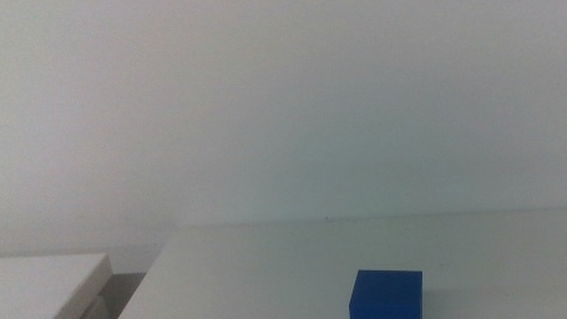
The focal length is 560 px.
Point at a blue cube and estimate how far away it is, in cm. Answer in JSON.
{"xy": [386, 292], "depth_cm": 40.7}
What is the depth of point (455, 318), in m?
0.46
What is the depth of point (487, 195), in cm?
63.3
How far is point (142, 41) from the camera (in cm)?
55.4
